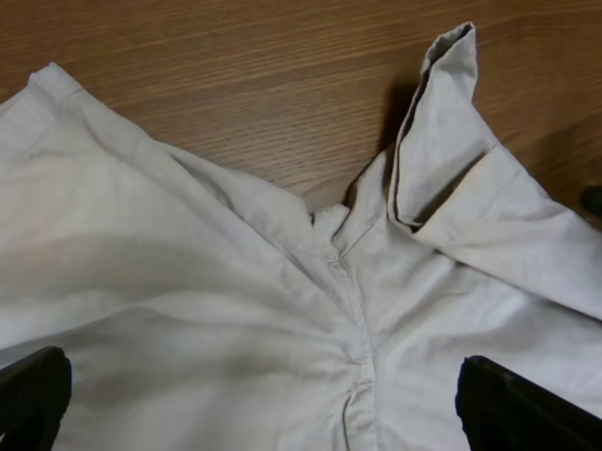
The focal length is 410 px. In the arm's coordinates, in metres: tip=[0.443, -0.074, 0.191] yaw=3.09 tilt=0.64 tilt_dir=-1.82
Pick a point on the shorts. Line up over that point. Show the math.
Shorts: pixel (241, 288)
Spot straight below the gripper: (224, 319)
Gap right in the image ~ 0.012 m
Gap up in the image ~ 0.023 m
Image right, in the arm's axes = (cos(yaw), sin(yaw)) = (cos(3.09), sin(3.09)) = (-0.999, 0.052)
Image up, in the arm's axes = (-sin(yaw), cos(yaw)) = (-0.052, -0.999)
Move = gap right * image right + gap up * image up = 0.012 * (-0.999, 0.052) + 0.023 * (-0.052, -0.999) = (-0.013, -0.022) m
Goal = tip + move = (0.443, -0.074) + (-0.013, -0.022) = (0.430, -0.096) m
Length of the move = sqrt((-0.013)**2 + (-0.022)**2) = 0.026 m
Lined up already (within 0.02 m)? 0.026 >= 0.02, so no
